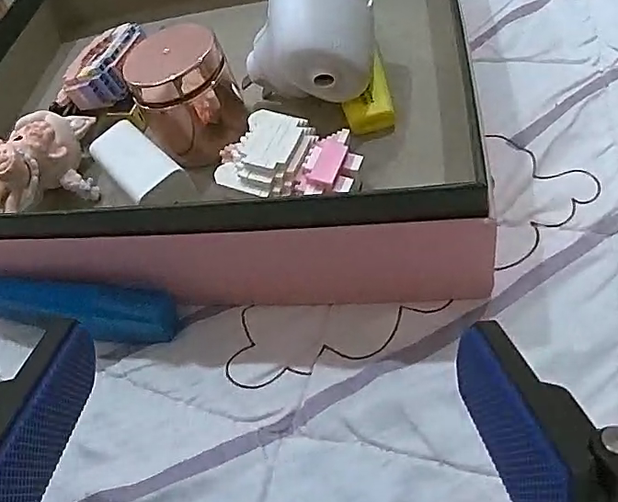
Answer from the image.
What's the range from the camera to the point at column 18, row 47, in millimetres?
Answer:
329
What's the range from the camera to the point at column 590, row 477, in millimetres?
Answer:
73
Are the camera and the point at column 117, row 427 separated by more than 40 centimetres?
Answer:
no
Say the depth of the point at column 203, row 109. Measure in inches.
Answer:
9.2
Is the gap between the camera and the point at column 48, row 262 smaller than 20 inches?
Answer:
yes
